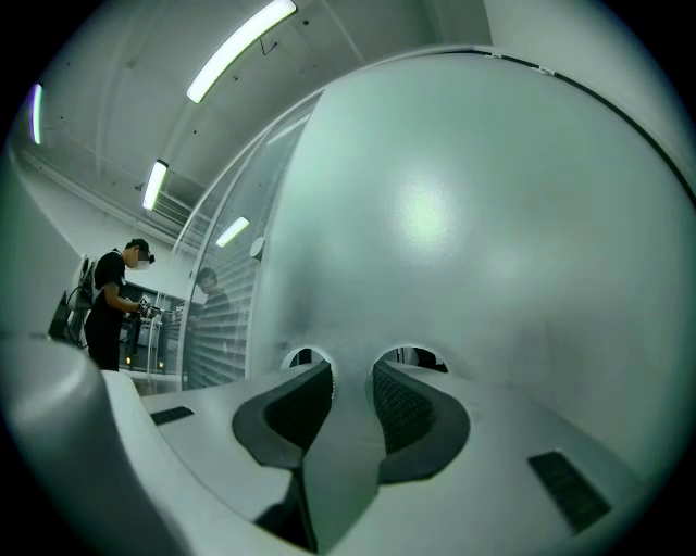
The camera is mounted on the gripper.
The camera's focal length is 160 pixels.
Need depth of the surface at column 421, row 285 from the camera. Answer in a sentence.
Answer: The surface at column 421, row 285 lies at roughly 4.7 inches from the camera.
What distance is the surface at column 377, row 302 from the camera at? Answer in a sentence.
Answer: Measured from the camera, the surface at column 377, row 302 is 4.9 inches away.
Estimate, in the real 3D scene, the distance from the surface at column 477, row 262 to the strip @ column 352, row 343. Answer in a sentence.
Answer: The distance from the surface at column 477, row 262 to the strip @ column 352, row 343 is 4.6 inches.
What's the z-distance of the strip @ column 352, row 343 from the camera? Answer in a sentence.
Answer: In camera coordinates, the strip @ column 352, row 343 has a depth of 4.8 inches.
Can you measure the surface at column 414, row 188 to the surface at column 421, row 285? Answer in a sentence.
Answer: The surface at column 414, row 188 and the surface at column 421, row 285 sit about 3.7 inches from each other.
